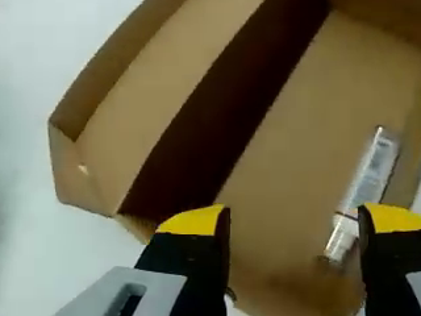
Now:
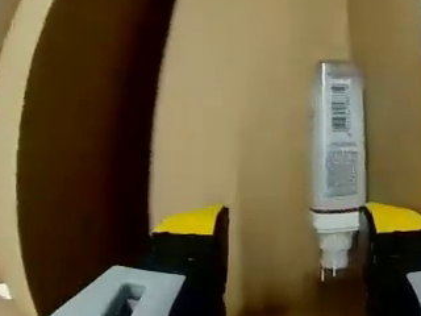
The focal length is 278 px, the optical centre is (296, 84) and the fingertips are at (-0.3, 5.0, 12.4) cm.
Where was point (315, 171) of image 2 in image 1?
[349, 190]
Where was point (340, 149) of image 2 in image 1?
[368, 181]
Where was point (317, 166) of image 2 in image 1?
[351, 188]
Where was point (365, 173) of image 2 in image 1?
[379, 200]
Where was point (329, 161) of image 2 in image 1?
[360, 186]
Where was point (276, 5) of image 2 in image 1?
[367, 82]
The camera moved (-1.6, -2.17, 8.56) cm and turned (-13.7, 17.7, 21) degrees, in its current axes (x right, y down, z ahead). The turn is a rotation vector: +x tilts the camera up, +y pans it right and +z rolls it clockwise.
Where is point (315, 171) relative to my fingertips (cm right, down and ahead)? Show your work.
In image 1: (349, 190)
Lens distortion: small
With the camera's turn undone = (349, 190) rotated by (13.7, -17.7, -21) degrees = (284, 110)
Parallax in y = 110 - 171 = -61 px
Pixels from centre = 110 - 84 = 26 px
Depth = (focal length · move down - pixels from centre · move ahead) / parallax = (278 · (-2.17) - 26 · 8.56) / (-61) = (-603.26 - 222.56) / (-61) = -825.82 / (-61) = 13.5 cm
Right of the camera ≈ 1.0 cm
Down from the camera ≈ 4.4 cm
From the fingertips = (right, down, depth) - fingertips = (1.0, 4.4, 13.5) - (-0.3, 5.0, 12.4) = (1.3, -0.6, 1.1) cm
Is that point where the fingertips would close? maybe
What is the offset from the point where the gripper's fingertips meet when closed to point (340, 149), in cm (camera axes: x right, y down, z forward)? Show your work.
In image 1: (368, 181)
Lens distortion: too large to triangulate
Estimated depth ≈ 13.7 cm
Right of the camera = (x - centre x) · depth / focal length = (340 - 296) · 13.7 / 278 = 2.2 cm
Down from the camera = (y - centre y) · depth / focal length = (149 - 84) · 13.7 / 278 = 3.2 cm
From the fingertips = (right, down, depth) - fingertips = (2.2, 3.2, 13.7) - (-0.3, 5.0, 12.4) = (2.5, -1.8, 1.3) cm
Is that point where the fingertips would close? maybe
